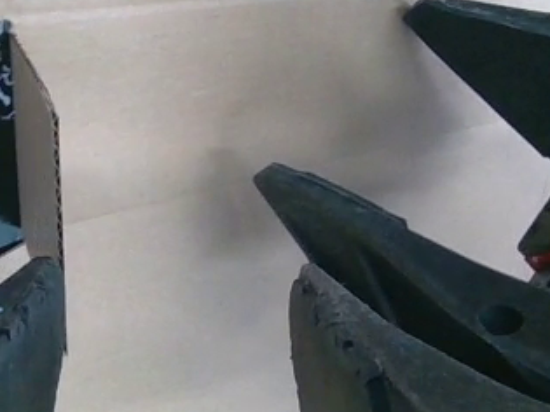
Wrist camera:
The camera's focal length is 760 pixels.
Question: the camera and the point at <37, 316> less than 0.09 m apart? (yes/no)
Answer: No

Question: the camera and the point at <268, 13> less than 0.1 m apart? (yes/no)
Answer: No

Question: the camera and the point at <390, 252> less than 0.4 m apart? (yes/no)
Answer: Yes

